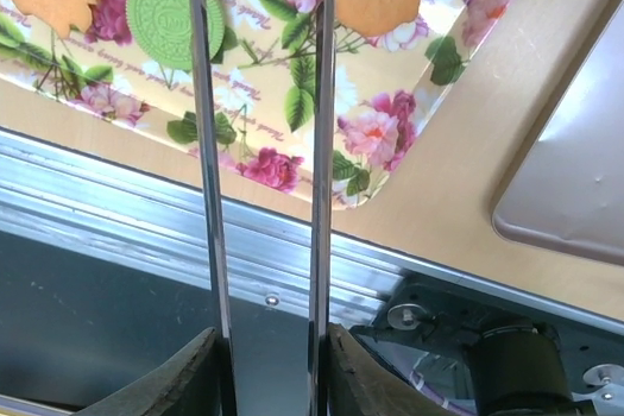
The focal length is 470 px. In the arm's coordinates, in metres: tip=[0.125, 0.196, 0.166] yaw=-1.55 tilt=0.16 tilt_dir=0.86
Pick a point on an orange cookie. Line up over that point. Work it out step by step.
Orange cookie: at (63, 7)
Where the gripper would land: (311, 129)
Error right in the picture ≈ -0.109 m
Error up in the picture ≈ 0.062 m
Picture right, in the arm's axes = (cos(yaw), sin(yaw)) = (cos(-1.55), sin(-1.55)) = (0.021, -1.000)
Picture up, in the arm's axes = (-sin(yaw), cos(yaw)) = (1.000, 0.021)
Move = error right × picture right + error up × picture up = -0.109 × (0.021, -1.000) + 0.062 × (1.000, 0.021) = (0.060, 0.110) m
Goal = tip + move = (0.125, 0.196) + (0.060, 0.110) = (0.185, 0.306) m
Distance to move = √(0.060² + 0.110²) = 0.125 m
Lined up already (within 0.02 m)? 0.125 ≥ 0.02, so no
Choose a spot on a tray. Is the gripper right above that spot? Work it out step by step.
Tray: at (396, 76)
Where the gripper would land: (311, 129)
Error right in the picture ≈ 0.041 m
Error up in the picture ≈ 0.030 m
Picture right, in the arm's axes = (cos(yaw), sin(yaw)) = (cos(-1.55), sin(-1.55)) = (0.021, -1.000)
Picture up, in the arm's axes = (-sin(yaw), cos(yaw)) = (1.000, 0.021)
Move = error right × picture right + error up × picture up = 0.041 × (0.021, -1.000) + 0.030 × (1.000, 0.021) = (0.031, -0.040) m
Goal = tip + move = (0.125, 0.196) + (0.031, -0.040) = (0.156, 0.156) m
Distance to move = √(0.031² + (-0.040)²) = 0.051 m
Lined up (within 0.02 m)? 0.051 ≥ 0.02, so no
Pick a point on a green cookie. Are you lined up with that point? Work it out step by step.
Green cookie: at (158, 11)
Where the gripper would land: (311, 129)
Error right in the picture ≈ -0.068 m
Error up in the picture ≈ 0.059 m
Picture right, in the arm's axes = (cos(yaw), sin(yaw)) = (cos(-1.55), sin(-1.55)) = (0.021, -1.000)
Picture up, in the arm's axes = (-sin(yaw), cos(yaw)) = (1.000, 0.021)
Move = error right × picture right + error up × picture up = -0.068 × (0.021, -1.000) + 0.059 × (1.000, 0.021) = (0.058, 0.069) m
Goal = tip + move = (0.125, 0.196) + (0.058, 0.069) = (0.183, 0.265) m
Distance to move = √(0.058² + 0.069²) = 0.090 m
Lined up (within 0.02 m)? 0.090 ≥ 0.02, so no
